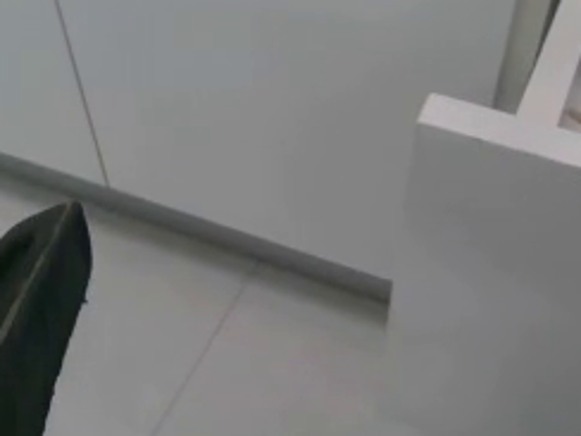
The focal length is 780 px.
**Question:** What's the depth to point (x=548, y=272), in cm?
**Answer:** 29.9cm

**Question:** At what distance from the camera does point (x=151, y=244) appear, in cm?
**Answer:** 91.8cm

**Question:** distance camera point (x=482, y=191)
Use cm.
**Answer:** 28.6cm

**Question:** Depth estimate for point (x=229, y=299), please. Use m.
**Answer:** 0.869m

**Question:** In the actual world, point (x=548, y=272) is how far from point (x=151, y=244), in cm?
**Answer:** 67.2cm

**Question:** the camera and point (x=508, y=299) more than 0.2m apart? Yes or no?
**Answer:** yes

